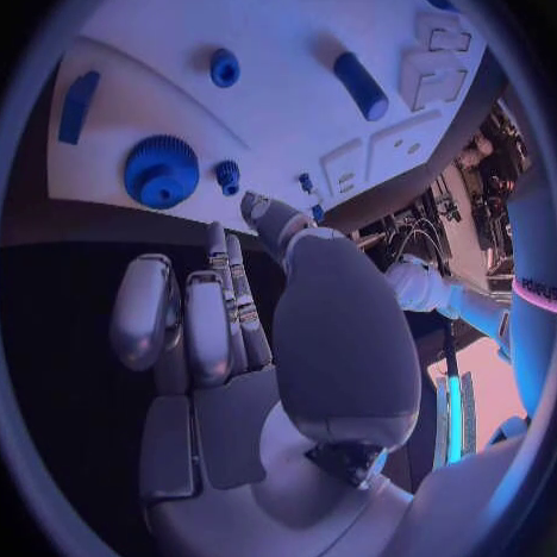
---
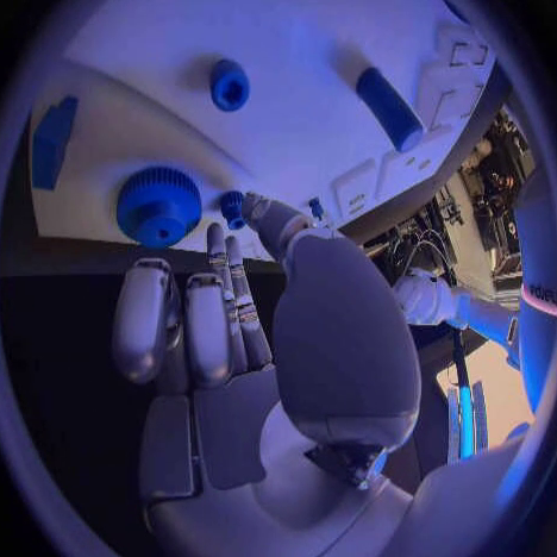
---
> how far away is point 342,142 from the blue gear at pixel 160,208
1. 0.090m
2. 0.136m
2. 0.136m
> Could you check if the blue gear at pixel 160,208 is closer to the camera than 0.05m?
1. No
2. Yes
1. No
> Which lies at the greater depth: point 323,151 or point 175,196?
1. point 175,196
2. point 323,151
2. point 323,151
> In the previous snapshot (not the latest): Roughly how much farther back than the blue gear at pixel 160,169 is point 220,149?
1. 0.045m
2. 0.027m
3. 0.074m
2. 0.027m
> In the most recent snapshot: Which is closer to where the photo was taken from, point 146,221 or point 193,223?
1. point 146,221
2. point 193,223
1. point 146,221
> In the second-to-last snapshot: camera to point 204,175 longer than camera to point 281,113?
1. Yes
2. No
1. Yes
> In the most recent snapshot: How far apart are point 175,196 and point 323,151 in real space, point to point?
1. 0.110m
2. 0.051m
1. 0.110m
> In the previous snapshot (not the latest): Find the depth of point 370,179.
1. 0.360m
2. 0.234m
2. 0.234m
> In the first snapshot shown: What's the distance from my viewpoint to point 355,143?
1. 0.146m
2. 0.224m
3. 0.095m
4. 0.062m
1. 0.146m
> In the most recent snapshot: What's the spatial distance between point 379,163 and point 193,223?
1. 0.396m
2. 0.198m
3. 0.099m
2. 0.198m
